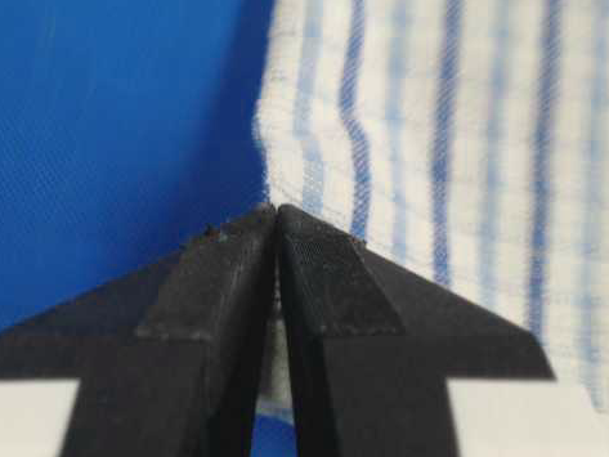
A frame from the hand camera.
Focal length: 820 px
the cloth at (475, 112) range from camera ... 21.1 centimetres
the surface at (287, 443) distance from lens ... 19.0 centimetres
far object the surface at (417, 31) vs the surface at (170, 393) ... the surface at (417, 31)
